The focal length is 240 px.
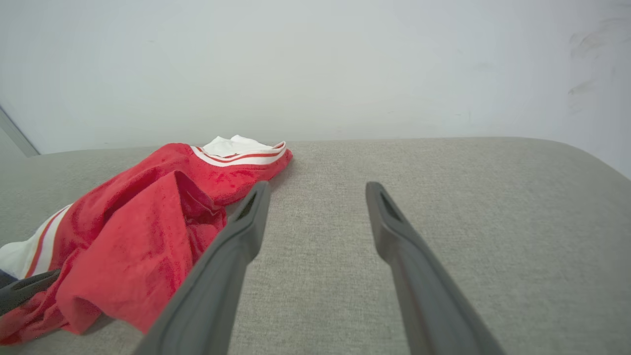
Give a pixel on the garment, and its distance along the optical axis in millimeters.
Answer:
(138, 236), 170 millimeters

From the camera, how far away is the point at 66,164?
0.403 metres

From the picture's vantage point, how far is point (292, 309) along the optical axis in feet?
0.563

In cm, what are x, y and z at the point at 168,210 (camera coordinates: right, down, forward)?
(-11.0, 2.7, 18.0)

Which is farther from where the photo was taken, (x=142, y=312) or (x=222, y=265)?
(x=142, y=312)

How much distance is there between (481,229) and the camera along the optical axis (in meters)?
0.215

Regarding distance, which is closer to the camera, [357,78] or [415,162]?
[415,162]

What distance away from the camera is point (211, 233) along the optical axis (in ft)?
0.682

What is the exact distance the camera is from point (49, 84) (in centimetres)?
55.3

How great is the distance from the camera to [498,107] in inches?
19.00

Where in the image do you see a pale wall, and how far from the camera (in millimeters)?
[296,63], 474 millimeters

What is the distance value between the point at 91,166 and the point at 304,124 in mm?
393

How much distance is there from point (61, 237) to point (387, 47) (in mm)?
511

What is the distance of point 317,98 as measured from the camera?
0.510 m

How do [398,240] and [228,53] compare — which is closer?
[398,240]

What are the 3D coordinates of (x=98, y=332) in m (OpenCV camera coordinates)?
(-0.158, 0.116, 0.167)

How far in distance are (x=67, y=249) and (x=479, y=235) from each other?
0.343 meters

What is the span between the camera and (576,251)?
0.622ft

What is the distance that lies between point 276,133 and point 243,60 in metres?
0.166
